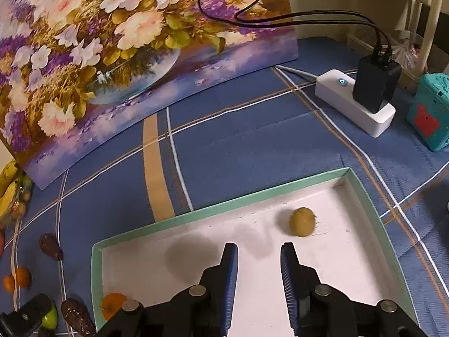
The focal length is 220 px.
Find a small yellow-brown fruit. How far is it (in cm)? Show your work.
Position in the image: (303, 222)
Edge pixels: (300, 237), (304, 207)
Apparent span = √((304 − 300)² + (237 − 207)²) = 30 px
Physical span ≈ 2.7 cm
Distance = focal length × physical span ÷ apparent span = 220 × 2.7 ÷ 30 = 19.8 cm
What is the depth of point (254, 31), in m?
0.284
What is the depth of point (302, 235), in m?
0.191
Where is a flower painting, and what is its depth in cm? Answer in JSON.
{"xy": [115, 37], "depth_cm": 20.7}
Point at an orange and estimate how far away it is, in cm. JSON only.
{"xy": [112, 305], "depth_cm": 16.0}
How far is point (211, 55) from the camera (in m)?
0.292
